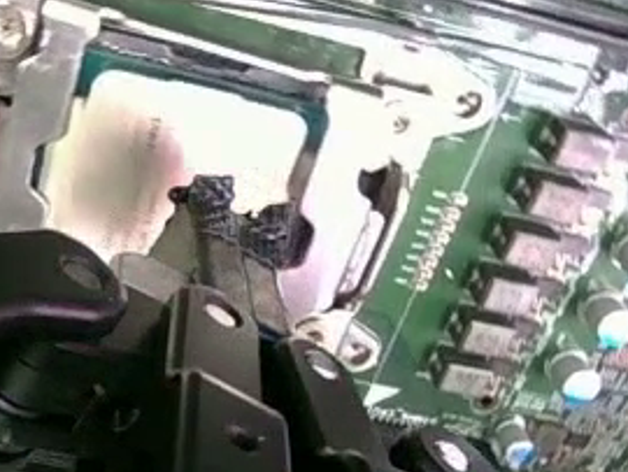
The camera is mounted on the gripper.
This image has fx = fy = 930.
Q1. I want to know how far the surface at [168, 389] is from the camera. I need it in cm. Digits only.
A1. 9.8

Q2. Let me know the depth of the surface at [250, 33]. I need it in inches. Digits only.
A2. 6.4

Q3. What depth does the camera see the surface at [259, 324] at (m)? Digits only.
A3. 0.134

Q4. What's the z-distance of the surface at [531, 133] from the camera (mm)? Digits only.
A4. 179

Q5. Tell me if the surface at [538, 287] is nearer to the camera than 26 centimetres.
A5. yes

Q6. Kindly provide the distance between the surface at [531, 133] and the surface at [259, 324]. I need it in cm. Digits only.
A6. 7.2

